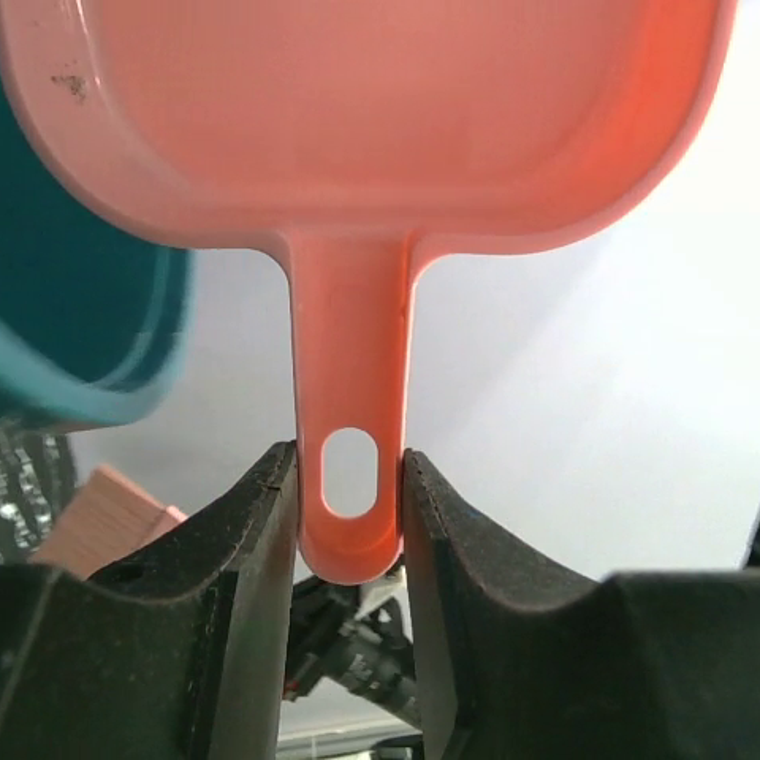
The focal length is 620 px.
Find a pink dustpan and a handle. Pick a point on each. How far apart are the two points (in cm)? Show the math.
Pink dustpan: at (360, 141), depth: about 14.7 cm
Handle: at (349, 281), depth: about 13.4 cm
Difference in the image plane: about 3.5 cm
Depth difference = 14.7 - 13.4 = 1.3 cm
Total distance = sqrt(difference in the image plane^2 + depth difference^2) = sqrt(3.5^2 + 1.3^2) = 3.7 cm
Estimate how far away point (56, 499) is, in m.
0.707
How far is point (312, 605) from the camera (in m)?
0.476
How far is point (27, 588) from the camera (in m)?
0.033
